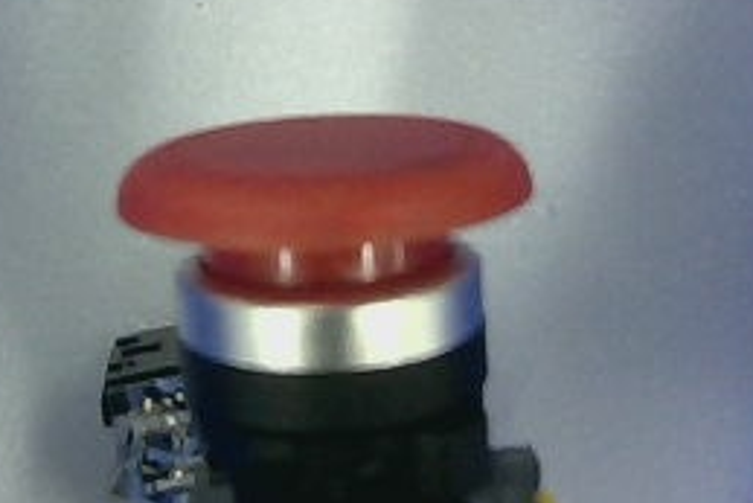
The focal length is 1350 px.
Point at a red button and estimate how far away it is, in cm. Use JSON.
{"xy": [324, 184], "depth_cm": 14.0}
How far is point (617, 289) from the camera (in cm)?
21.4
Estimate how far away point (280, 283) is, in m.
0.141
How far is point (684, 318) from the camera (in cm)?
21.5
